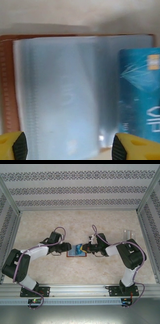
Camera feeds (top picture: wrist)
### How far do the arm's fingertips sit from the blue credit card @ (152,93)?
80 mm

